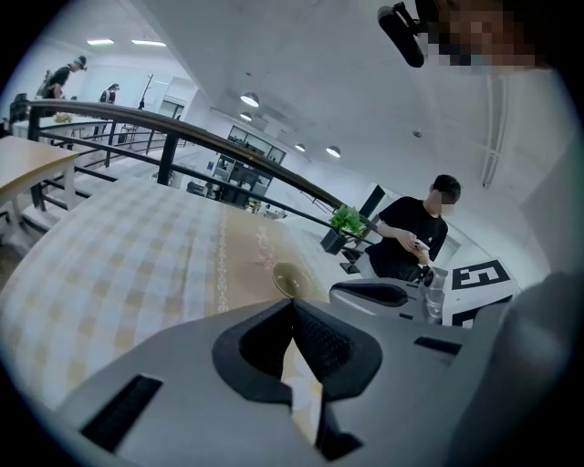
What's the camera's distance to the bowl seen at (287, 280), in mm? 385 millimetres
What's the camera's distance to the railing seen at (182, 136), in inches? 19.2 inches
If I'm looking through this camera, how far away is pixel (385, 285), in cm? 15.1 centimetres
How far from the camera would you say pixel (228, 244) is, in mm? 394 millimetres
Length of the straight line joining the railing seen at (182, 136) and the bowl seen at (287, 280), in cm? 80.5 centimetres
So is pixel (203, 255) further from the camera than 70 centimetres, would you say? no
